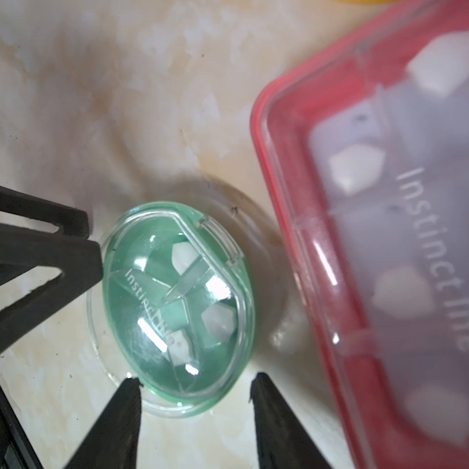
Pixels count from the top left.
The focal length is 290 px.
up/down in my cam frame to face the pink pillbox at column 439, row 249
up
Find the left/right offset of the pink pillbox at column 439, row 249 relative to the tips of the gripper. I need it in centimetres.
right 6.8 centimetres
In gripper-forward terms, how far away is the pink pillbox at column 439, row 249 from the tips? I need it in centimetres.
about 0.9 centimetres
